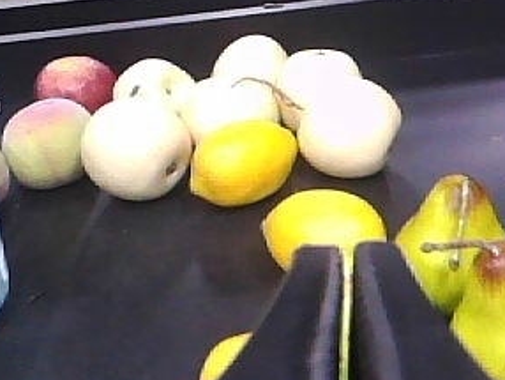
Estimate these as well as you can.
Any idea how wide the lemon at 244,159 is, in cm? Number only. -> 8
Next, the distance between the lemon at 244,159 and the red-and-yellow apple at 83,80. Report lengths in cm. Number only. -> 23
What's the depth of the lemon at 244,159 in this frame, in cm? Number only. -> 66
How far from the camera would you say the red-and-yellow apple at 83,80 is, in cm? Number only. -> 81
